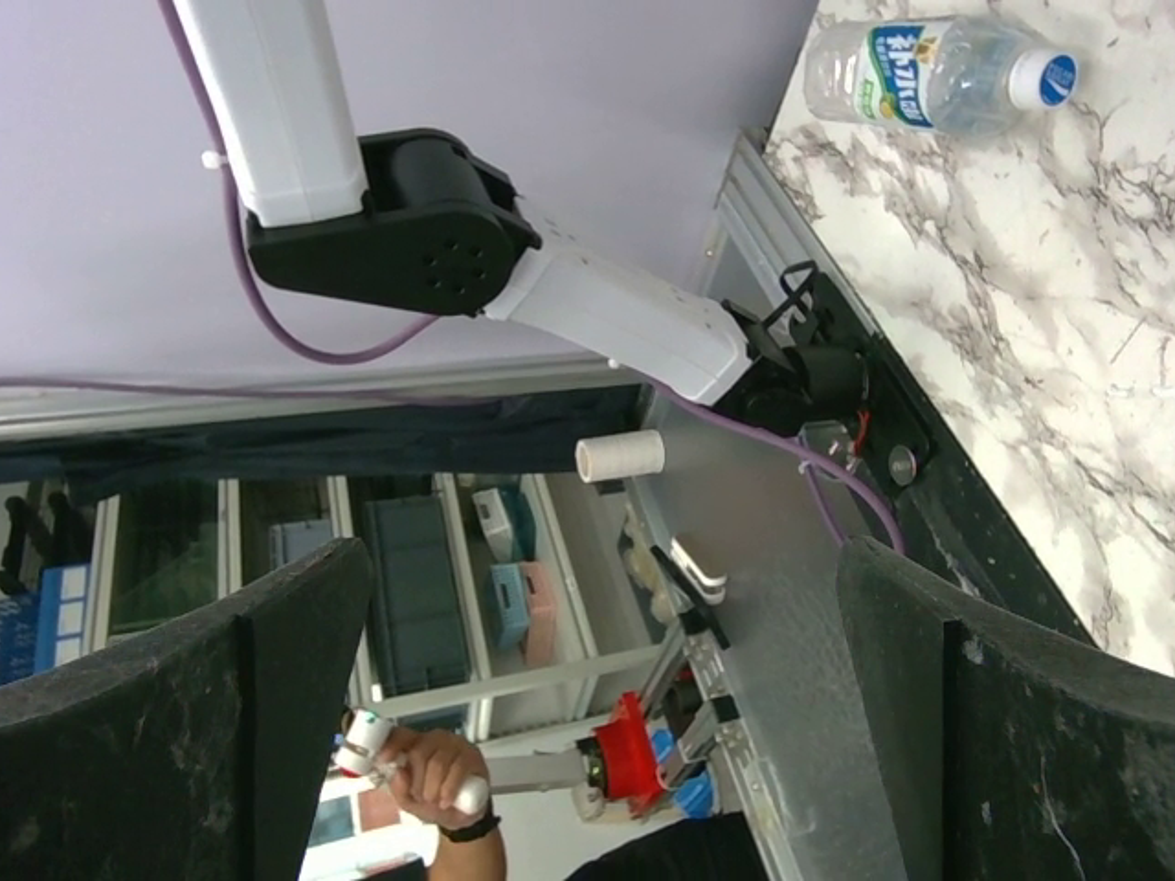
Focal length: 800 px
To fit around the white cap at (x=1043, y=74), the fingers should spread 0.033 m.
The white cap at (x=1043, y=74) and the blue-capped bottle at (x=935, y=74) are 0.061 m apart.
